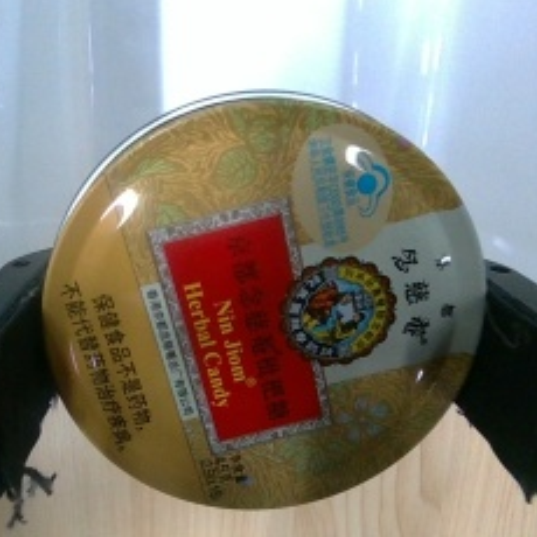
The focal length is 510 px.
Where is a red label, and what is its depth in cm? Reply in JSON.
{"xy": [229, 262], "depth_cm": 7.4}
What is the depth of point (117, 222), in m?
0.07
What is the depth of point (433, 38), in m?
0.22
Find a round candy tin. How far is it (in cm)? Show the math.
Position in the image: (267, 283)
Endpoints: (45, 301), (482, 301)
Apparent span = 482 - 45 = 437 px
Real span ≈ 6.7 cm
Depth = focal length × real span / apparent span = 510 × 6.7 / 437 = 7.8 cm
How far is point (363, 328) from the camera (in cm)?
7.7
